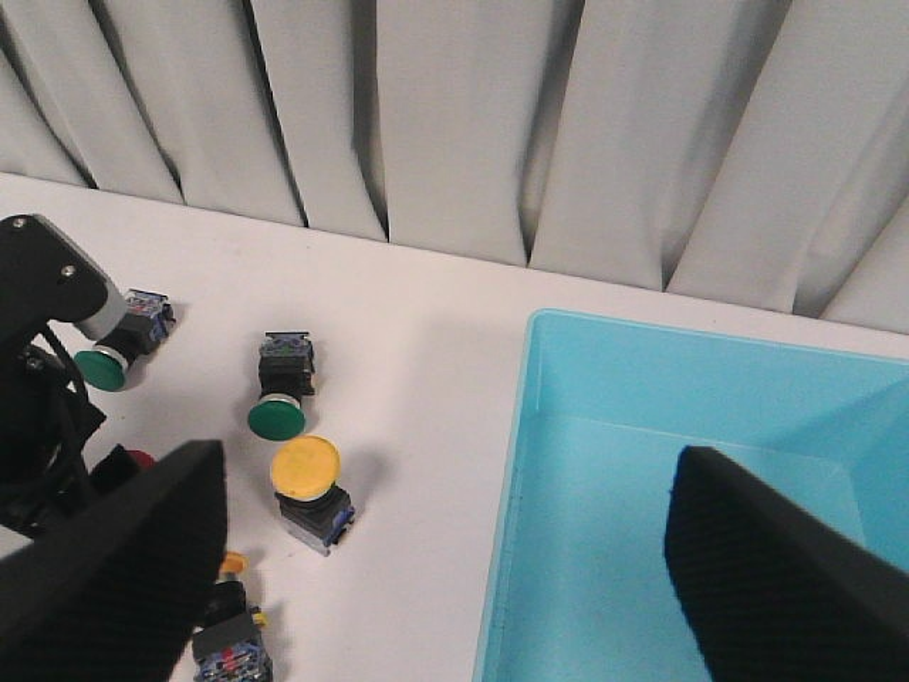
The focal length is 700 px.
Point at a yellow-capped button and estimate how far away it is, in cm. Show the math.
Position in the image: (307, 462)
Edges: (271, 468), (338, 468)
Size in pixels = 338 − 271 = 67 px
Real size ≈ 3.7 cm
Distance from the camera = focal length × real size ÷ size in pixels = 700 × 3.7 ÷ 67 = 38.7 cm
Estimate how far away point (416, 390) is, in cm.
52.5
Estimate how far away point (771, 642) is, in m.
0.086
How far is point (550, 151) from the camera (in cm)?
51.5
